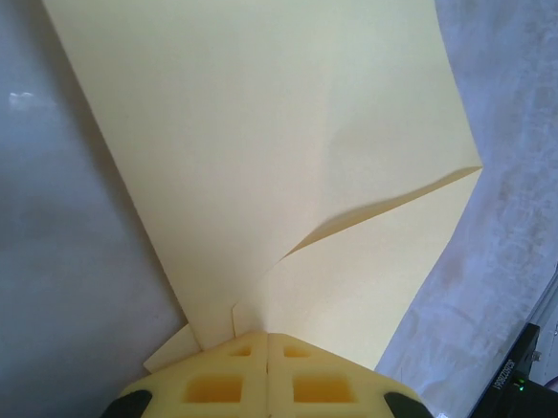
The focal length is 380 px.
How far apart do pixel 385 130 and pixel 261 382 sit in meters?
0.081

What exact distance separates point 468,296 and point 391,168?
137mm

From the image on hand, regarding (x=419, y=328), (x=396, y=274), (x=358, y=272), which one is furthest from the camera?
(x=419, y=328)

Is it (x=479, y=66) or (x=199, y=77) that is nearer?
(x=199, y=77)

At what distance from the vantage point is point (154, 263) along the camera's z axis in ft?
0.225

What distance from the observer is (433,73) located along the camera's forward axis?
0.129 m

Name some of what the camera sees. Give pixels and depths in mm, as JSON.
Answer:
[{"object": "thin yellow-orange paper sheet", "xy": [280, 155], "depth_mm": 86}]

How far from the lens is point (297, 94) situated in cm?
8.6

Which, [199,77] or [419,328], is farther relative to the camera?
[419,328]

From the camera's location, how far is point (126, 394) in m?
0.062

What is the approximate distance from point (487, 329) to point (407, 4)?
9.64 inches

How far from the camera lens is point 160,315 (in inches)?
2.83

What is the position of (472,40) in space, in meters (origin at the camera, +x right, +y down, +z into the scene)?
(0.074, -0.065, 0.147)

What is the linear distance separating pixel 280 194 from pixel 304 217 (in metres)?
0.011

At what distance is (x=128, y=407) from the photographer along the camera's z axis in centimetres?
5.7

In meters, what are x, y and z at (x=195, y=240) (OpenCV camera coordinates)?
(-0.016, 0.006, 0.074)

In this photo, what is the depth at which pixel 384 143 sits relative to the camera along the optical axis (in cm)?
11.6

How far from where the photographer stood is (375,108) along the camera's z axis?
0.357 feet
